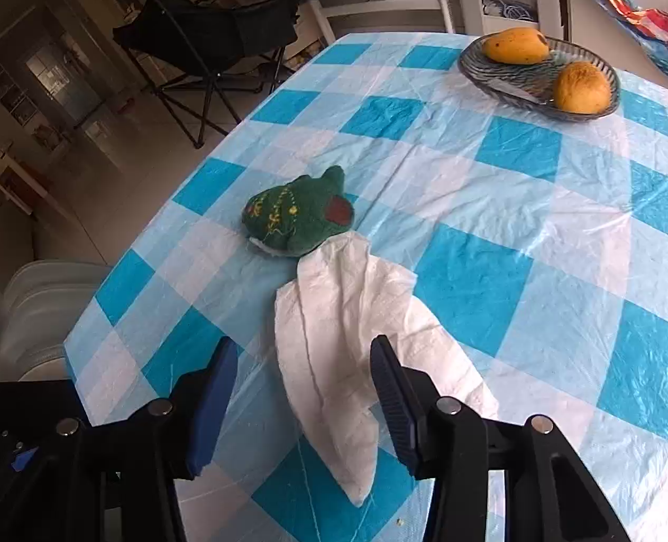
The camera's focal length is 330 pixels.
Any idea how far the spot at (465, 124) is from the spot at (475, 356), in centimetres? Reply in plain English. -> As the crow flies, the spot at (465, 124) to the spot at (475, 356) is 16.2 centimetres.
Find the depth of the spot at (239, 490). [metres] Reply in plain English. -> Looking through the camera, the spot at (239, 490) is about 0.122 metres away.
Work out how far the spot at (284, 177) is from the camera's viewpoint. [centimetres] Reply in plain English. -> The distance between the lens and the spot at (284, 177) is 22.9 centimetres.
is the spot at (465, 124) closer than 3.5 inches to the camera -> nope
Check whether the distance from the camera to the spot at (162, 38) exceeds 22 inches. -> yep
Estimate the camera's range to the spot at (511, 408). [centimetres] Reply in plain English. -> The distance between the lens and the spot at (511, 408) is 11.1 centimetres.
